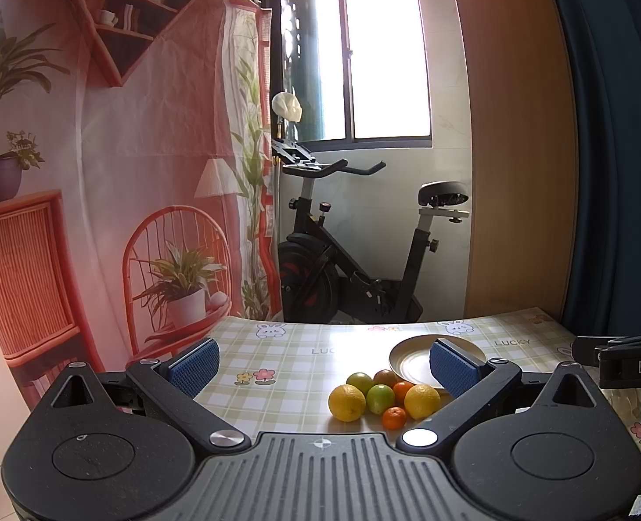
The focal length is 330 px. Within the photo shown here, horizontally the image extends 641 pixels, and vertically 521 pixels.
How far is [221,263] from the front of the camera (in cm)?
97.4

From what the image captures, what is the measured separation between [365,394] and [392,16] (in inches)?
72.18

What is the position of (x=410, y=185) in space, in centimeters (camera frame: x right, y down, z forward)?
(42.7, -35.8, 149.2)

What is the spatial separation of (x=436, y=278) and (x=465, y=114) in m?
0.81

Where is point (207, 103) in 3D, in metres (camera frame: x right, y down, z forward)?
(-0.353, -0.491, 0.899)

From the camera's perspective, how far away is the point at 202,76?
86.4cm

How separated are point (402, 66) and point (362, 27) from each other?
35.5cm

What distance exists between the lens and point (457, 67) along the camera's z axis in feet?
4.04

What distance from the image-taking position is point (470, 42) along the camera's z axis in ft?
2.25

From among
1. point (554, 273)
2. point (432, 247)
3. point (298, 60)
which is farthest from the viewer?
point (298, 60)

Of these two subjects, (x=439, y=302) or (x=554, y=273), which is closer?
(x=554, y=273)

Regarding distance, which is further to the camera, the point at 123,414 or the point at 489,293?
the point at 489,293

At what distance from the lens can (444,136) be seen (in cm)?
134.3

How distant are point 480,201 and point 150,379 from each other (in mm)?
887

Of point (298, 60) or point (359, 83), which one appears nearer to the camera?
point (359, 83)

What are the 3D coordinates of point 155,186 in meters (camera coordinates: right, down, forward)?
(-0.414, -0.186, 0.736)

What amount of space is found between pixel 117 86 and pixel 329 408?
0.80 metres

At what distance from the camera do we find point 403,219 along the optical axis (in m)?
1.57

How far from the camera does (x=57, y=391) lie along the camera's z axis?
67 millimetres

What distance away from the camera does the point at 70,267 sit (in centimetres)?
52.0

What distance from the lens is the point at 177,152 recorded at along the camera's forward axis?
798 mm

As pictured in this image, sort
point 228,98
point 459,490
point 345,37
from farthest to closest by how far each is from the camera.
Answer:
point 345,37 → point 228,98 → point 459,490

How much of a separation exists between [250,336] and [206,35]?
94.0 centimetres
